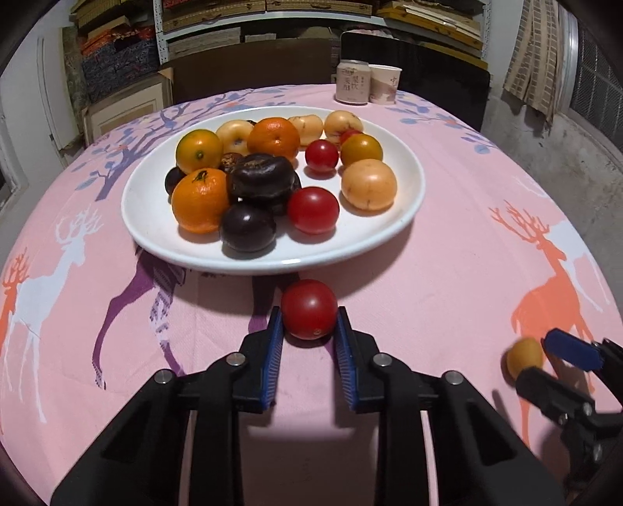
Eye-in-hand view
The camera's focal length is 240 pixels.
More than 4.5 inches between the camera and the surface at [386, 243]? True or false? True
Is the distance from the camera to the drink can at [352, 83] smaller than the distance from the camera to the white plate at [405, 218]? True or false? False
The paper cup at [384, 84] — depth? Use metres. 0.359 metres from the camera.
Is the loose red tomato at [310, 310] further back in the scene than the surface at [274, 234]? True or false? False
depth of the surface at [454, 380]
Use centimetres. The camera is 6.3 centimetres from the surface at [454, 380].
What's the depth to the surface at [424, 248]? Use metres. About 0.161 metres.
